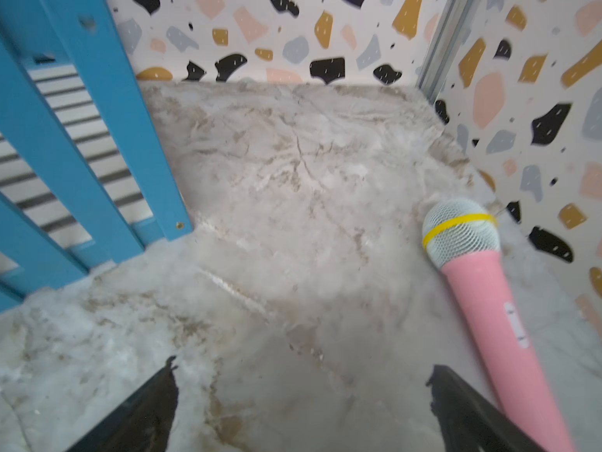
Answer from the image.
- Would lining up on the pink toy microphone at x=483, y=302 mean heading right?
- yes
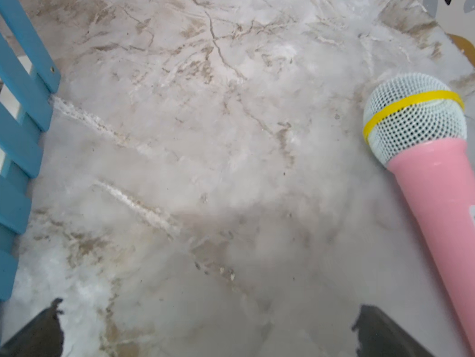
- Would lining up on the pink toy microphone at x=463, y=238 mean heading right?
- yes
